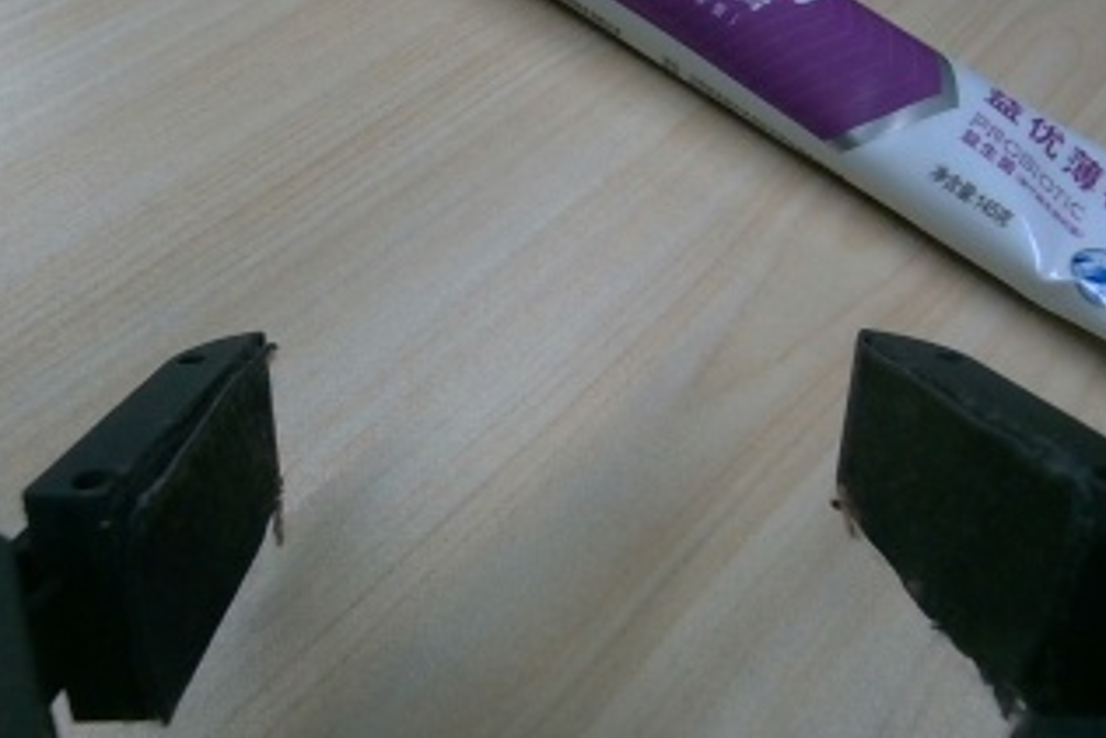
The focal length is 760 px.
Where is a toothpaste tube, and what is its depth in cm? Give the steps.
Location: (1104, 246)
Opposite edges: (799, 148), (881, 18)
Apparent size = sqrt((881 - 799)^2 + (148 - 18)^2) = 154 px
Physical size: about 3.0 cm
Depth = focal length * physical size / apparent size = 760 * 3.0 / 154 = 14.8 cm
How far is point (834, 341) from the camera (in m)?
0.143
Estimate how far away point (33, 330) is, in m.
0.128
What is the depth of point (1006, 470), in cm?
6.8
